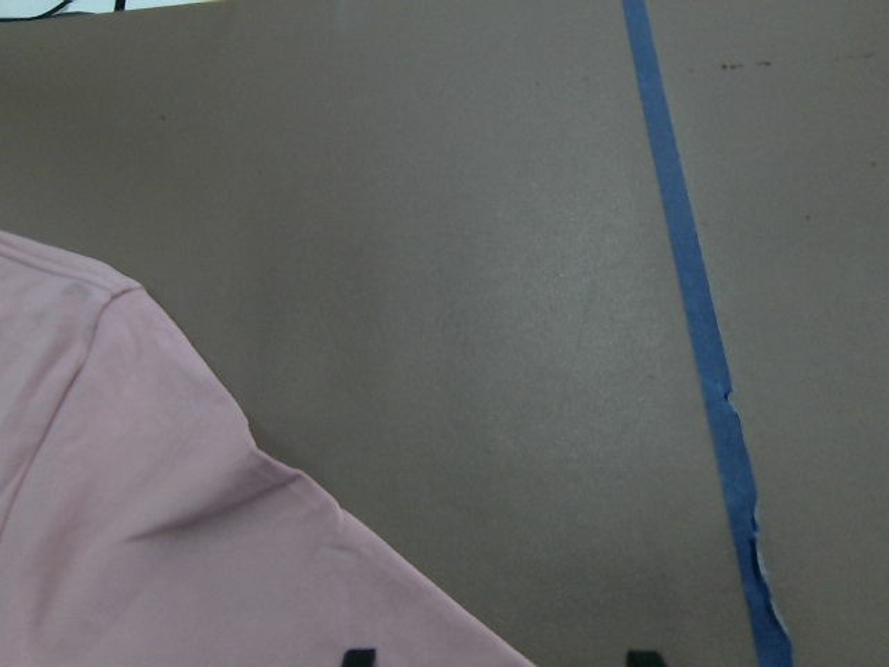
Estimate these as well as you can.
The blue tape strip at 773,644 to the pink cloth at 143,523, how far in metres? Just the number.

0.191

